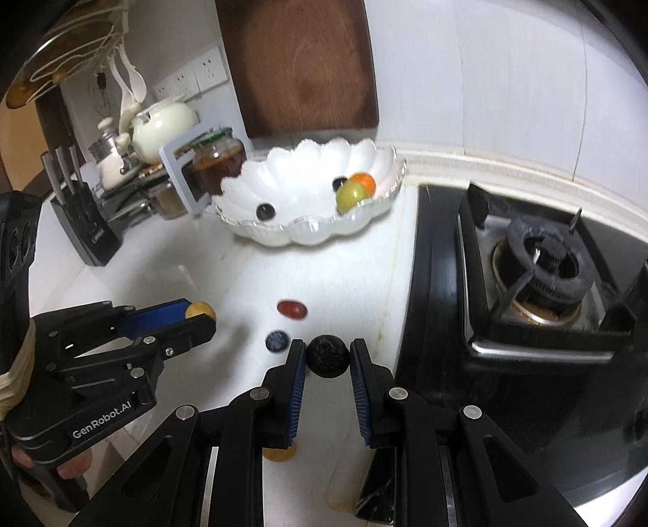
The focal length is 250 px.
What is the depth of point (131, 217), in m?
0.563
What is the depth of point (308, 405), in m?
0.184
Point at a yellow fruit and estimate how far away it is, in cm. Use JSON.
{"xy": [278, 455], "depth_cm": 14.5}
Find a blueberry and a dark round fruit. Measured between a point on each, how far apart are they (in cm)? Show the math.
Blueberry: at (278, 341), depth ≈ 21.6 cm
Dark round fruit: at (327, 356), depth ≈ 11.6 cm
Offset across the image ≈ 4.8 cm
Depth offset = 21.6 - 11.6 = 10.0 cm
Total distance = √(offset across the image² + depth offset²) = √(4.8² + 10.0²) = 11.1 cm
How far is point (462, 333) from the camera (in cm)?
19.5
